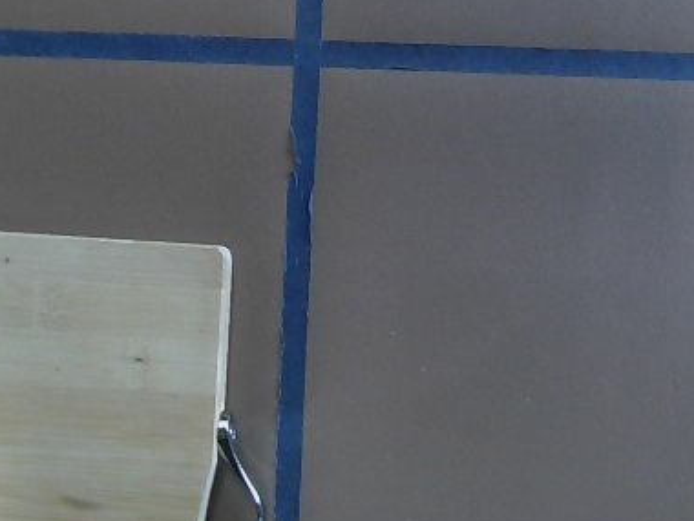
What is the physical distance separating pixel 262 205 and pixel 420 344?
0.263 feet

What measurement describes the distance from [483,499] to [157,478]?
0.122 metres

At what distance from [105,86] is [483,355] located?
17.6 centimetres

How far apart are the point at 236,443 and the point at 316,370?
0.136 feet

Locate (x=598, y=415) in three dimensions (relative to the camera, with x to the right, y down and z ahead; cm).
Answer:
(9.5, 5.9, 31.6)

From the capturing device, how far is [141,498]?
12.25 inches

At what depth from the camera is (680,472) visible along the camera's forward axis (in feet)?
1.033

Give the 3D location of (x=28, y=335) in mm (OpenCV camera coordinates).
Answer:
(-117, 28, 312)

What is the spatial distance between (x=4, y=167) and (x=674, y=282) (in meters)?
0.258

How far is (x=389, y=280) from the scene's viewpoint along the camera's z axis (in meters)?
0.319

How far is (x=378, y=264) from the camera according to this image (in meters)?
0.320

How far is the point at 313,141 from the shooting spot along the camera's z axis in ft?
1.051

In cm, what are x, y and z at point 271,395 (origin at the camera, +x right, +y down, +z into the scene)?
(-2.9, 5.2, 32.2)

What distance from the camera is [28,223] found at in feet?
1.072

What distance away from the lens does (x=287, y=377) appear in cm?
32.1

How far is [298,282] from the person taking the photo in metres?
0.321

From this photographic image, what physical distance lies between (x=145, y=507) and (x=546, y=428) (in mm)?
153

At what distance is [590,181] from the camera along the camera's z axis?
31.5cm
